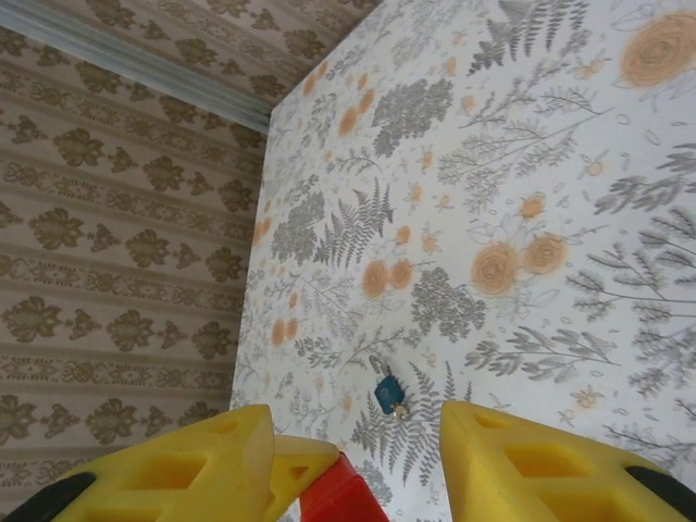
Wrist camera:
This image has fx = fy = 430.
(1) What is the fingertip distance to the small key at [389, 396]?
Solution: ~29.7 centimeters.
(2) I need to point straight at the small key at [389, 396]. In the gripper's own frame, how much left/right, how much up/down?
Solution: Right: 3.5 centimeters, down: 19.6 centimeters.
